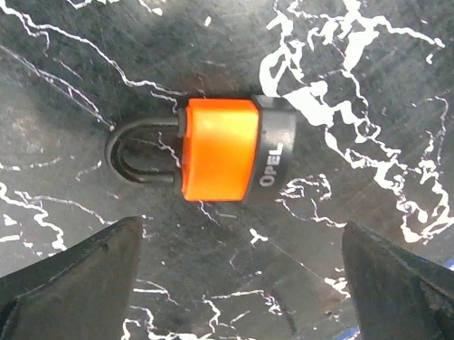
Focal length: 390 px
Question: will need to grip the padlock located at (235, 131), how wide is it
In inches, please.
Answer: 1.7

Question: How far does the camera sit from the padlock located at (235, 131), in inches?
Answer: 5.8

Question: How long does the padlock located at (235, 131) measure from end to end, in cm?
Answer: 7.3

